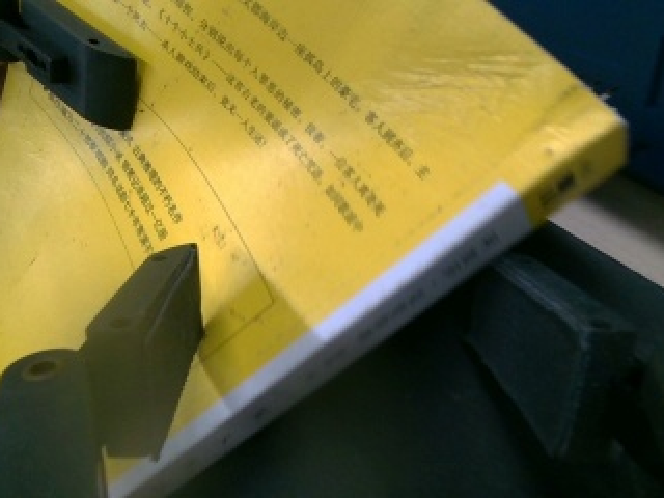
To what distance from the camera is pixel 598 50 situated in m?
0.146

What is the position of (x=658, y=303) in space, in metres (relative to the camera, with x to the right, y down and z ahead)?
(0.059, 0.010, 0.086)

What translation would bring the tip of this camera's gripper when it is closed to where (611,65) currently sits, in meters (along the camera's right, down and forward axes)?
(0.087, -0.063, 0.034)

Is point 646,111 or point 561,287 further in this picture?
point 646,111

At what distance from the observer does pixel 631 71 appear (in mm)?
142

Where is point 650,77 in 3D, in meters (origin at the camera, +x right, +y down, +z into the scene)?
(0.093, -0.050, 0.138)

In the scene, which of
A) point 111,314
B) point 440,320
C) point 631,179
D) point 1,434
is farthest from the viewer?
point 631,179

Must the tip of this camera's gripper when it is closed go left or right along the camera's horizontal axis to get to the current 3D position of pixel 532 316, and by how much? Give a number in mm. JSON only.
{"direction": "right", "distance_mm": 35}

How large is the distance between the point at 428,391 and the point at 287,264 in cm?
4.5

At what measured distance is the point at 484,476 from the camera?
0.092 metres

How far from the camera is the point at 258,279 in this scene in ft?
0.383

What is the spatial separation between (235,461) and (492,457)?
6.3 centimetres

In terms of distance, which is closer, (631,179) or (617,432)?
(617,432)

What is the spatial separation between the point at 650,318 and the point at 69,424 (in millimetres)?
92

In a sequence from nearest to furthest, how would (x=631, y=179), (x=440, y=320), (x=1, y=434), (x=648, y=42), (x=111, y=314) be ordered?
(x=1, y=434) → (x=111, y=314) → (x=440, y=320) → (x=648, y=42) → (x=631, y=179)

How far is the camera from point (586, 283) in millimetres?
87

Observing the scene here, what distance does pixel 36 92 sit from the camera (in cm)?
17.3

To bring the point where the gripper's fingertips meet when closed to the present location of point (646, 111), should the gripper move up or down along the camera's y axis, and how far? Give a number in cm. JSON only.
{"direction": "up", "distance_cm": 4.9}

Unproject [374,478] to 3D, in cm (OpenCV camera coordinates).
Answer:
(0.9, 5.0, 9.9)

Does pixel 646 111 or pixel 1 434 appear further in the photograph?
pixel 646 111

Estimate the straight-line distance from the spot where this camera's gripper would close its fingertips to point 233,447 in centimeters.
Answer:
5.1

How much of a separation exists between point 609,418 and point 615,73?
0.118 m

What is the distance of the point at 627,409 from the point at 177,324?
0.074 metres

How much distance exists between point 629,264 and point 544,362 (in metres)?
0.087

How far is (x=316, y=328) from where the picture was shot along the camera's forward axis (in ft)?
0.345

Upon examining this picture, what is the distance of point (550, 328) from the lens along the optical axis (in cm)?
7.8

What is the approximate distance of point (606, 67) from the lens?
5.83 inches
